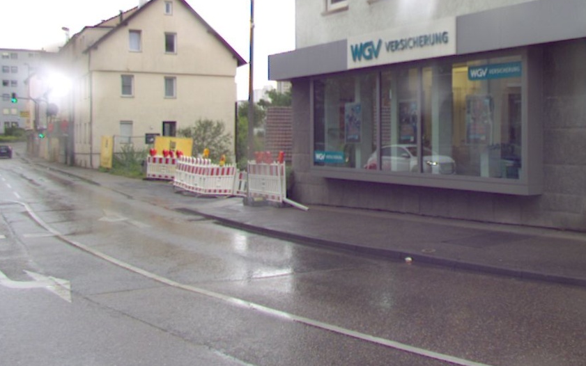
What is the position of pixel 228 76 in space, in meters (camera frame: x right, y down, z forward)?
(-4.36, -7.11, 47.72)

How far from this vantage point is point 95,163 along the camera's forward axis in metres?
44.5

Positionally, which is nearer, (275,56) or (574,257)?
(574,257)

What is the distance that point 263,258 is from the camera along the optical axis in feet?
59.5

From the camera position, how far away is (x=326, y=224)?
45.4 ft

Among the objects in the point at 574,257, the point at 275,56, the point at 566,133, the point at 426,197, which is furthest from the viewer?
the point at 275,56

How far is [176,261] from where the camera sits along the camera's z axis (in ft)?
154

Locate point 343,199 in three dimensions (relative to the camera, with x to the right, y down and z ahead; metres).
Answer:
(1.21, 0.36, 16.15)

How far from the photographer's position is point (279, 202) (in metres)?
17.2

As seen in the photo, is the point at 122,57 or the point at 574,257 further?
the point at 122,57

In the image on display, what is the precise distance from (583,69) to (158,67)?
38.2 meters

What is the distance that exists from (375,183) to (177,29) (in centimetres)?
3412

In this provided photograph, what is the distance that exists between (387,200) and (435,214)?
1.52 metres

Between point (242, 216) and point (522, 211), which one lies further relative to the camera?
point (242, 216)

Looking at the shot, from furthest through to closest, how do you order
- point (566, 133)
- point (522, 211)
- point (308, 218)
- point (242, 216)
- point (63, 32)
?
point (63, 32), point (242, 216), point (308, 218), point (522, 211), point (566, 133)

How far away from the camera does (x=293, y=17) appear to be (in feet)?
58.5

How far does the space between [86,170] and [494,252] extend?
40.9 meters

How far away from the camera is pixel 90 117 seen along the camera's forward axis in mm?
44487

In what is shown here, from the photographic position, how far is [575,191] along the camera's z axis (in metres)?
10.6

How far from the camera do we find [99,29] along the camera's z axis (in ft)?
174

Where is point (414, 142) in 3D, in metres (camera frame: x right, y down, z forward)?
(2.46, -0.80, 13.80)

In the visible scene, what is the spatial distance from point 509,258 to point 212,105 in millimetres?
39608

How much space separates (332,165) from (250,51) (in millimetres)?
5966
